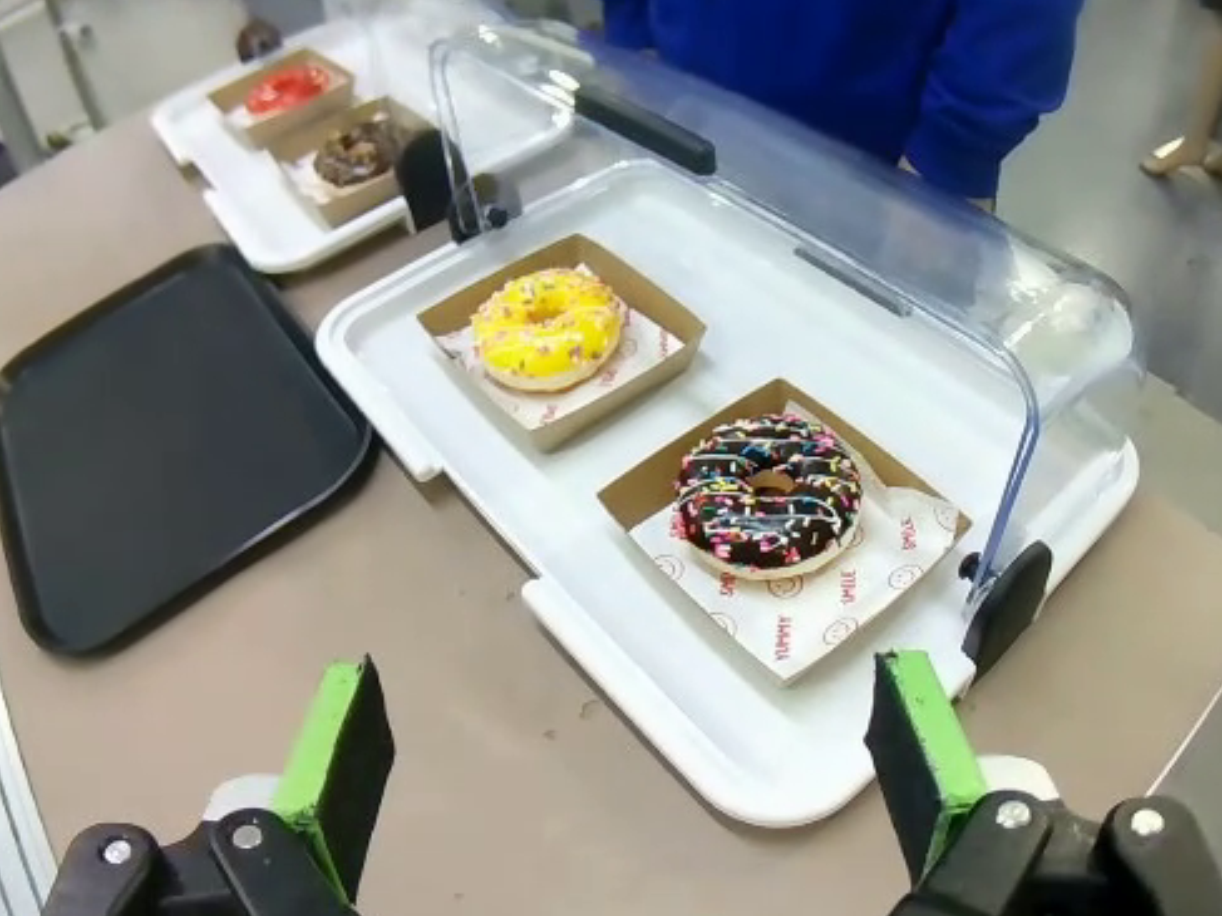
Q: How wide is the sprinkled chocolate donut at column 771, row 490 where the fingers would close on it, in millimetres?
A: 90 millimetres
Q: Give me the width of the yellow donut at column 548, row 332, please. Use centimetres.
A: 9.4 centimetres
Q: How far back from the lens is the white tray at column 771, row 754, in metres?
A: 0.382 metres
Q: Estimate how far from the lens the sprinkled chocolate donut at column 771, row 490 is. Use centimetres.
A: 44.1 centimetres
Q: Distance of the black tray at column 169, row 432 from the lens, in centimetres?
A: 55.0 centimetres
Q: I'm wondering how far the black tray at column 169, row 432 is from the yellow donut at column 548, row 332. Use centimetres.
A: 27.8 centimetres
